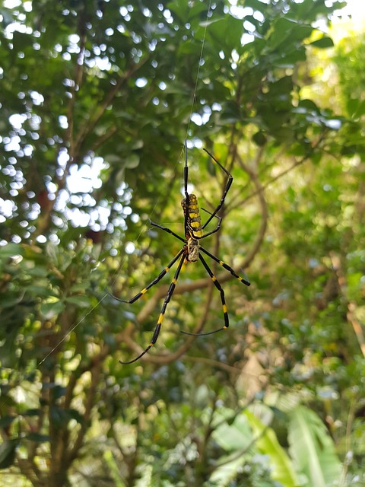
Is point (91,288) or point (12,165) the nearer one?
Point (91,288).
Distance of the spider at (188,253) from the lens? [m]
0.280 m.
Under 0.58 m from the camera, point (73,140)?
Yes.
